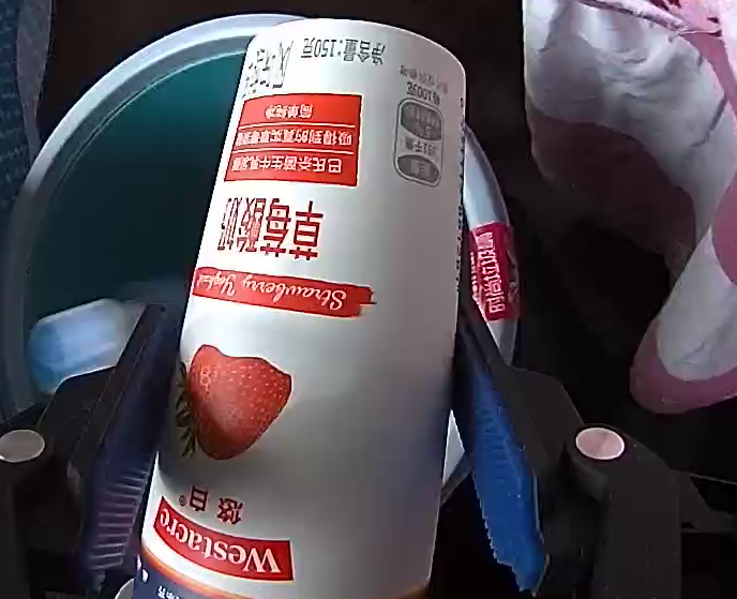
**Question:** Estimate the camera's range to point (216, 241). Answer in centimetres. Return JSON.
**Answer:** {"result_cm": 10.2}

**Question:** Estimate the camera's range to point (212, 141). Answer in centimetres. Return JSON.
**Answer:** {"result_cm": 31.7}

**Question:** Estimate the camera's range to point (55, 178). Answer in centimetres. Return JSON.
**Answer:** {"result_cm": 28.1}

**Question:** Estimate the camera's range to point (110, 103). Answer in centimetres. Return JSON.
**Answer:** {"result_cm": 27.6}

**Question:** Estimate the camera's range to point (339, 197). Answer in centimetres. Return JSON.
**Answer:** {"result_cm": 9.7}

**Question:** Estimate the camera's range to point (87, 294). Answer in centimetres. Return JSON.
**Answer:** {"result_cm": 31.4}

